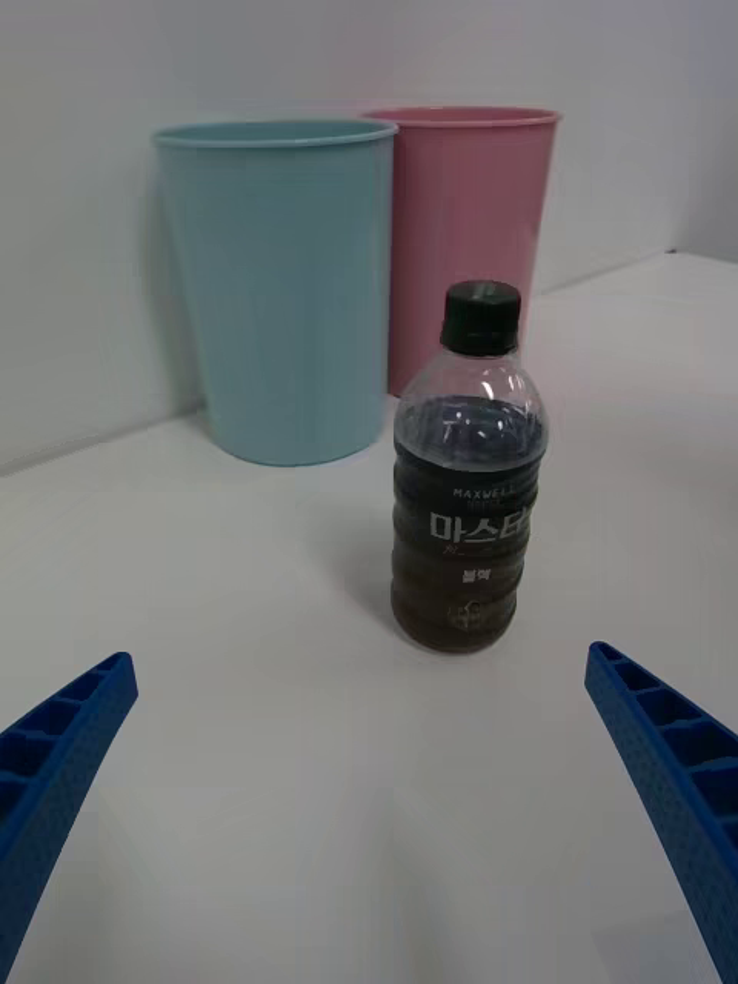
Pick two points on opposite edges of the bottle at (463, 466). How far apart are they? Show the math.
True size ≈ 6.3 cm
Edge pixels: (394, 465), (539, 468)
Size in the image = √((539 − 394)² + (468 − 465)²) = 145 px
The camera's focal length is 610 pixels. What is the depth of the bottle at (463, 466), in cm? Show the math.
Depth = focal length × true size ÷ size in the image = 610 × 6.3 ÷ 145 = 26.5 cm
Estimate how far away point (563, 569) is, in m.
0.364
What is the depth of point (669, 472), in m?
0.445
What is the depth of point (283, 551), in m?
0.390
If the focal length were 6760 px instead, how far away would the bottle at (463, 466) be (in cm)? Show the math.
Depth = focal length × true size ÷ size in the image = 6760 × 6.3 ÷ 145 = 293.7 cm
